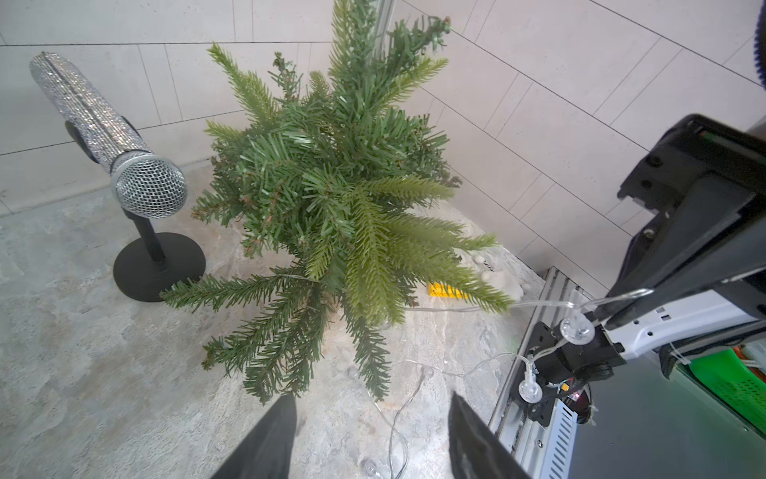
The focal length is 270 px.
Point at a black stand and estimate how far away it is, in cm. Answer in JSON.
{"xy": [163, 258], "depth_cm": 40.3}
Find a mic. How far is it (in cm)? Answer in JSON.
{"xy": [147, 180], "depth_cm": 21.3}
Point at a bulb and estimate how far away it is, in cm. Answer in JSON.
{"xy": [578, 331], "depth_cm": 40.2}
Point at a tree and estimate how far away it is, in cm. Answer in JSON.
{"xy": [323, 177], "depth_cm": 20.3}
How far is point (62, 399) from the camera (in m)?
0.296
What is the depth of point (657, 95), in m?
0.474
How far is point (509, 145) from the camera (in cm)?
66.0
